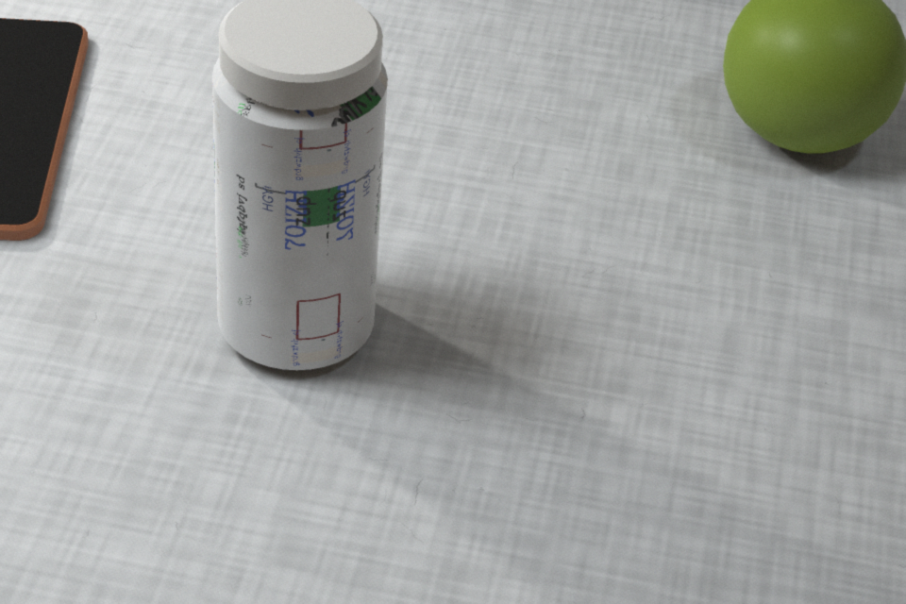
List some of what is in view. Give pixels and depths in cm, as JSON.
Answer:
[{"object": "jar", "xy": [298, 178], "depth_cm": 64.8}]

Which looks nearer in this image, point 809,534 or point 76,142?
point 809,534

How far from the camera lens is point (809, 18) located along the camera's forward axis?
798mm

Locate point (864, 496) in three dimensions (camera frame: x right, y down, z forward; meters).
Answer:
(0.154, 0.073, 0.691)

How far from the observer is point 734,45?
821 mm

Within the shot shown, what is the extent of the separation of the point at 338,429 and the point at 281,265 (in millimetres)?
68

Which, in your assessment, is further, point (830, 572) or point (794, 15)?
point (794, 15)

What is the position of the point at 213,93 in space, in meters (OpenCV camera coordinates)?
(-0.084, -0.073, 0.652)

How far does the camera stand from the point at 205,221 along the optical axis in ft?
2.56

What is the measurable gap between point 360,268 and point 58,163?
178 mm

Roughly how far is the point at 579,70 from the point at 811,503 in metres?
0.28

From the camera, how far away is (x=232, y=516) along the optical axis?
0.66m

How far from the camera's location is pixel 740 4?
935mm

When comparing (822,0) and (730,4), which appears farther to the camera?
(730,4)

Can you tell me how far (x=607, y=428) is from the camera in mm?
708

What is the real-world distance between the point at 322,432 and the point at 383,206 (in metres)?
0.14

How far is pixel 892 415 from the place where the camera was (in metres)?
0.72

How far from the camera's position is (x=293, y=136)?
0.64 metres
